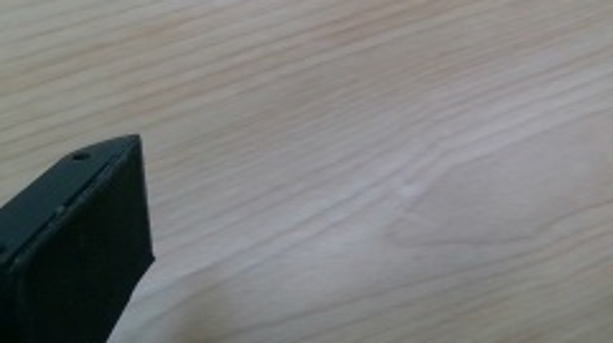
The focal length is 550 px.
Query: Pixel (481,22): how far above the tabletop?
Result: It's 0.0 inches up.
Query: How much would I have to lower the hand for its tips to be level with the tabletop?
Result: I'd estimate 0.8 inches.
